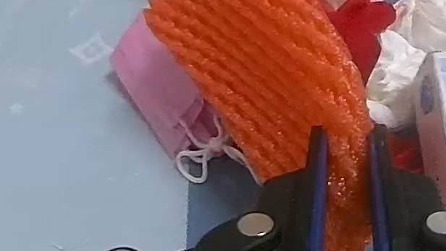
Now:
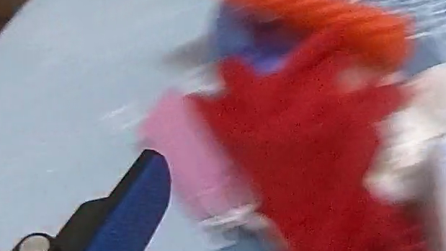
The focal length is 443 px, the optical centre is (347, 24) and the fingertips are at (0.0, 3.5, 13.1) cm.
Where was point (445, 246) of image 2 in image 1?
[440, 168]
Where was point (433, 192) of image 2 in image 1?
[420, 117]
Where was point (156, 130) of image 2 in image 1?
[131, 57]
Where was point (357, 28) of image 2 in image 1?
out of view
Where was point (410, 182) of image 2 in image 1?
[394, 108]
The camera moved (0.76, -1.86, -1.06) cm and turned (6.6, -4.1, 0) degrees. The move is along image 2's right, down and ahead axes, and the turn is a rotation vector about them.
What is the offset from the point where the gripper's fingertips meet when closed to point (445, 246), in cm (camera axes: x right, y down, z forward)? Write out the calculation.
Same point in image 1: (440, 168)
Lens distortion: too large to triangulate
Depth by eye ~ 17.4 cm
Right of the camera ~ 4.3 cm
Down from the camera ~ 9.7 cm
From the fingertips = (right, down, depth) - fingertips = (4.3, 9.7, 17.4) - (0.0, 3.5, 13.1) = (4.3, 6.2, 4.3) cm
Between the fingers? no
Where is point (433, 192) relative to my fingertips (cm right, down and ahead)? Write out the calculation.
Same point in image 1: (420, 117)
Lens distortion: too large to triangulate
Depth by eye ~ 19.9 cm
Right of the camera ~ 4.1 cm
Down from the camera ~ 8.1 cm
From the fingertips = (right, down, depth) - fingertips = (4.1, 8.1, 19.9) - (0.0, 3.5, 13.1) = (4.1, 4.6, 6.8) cm
Between the fingers? no
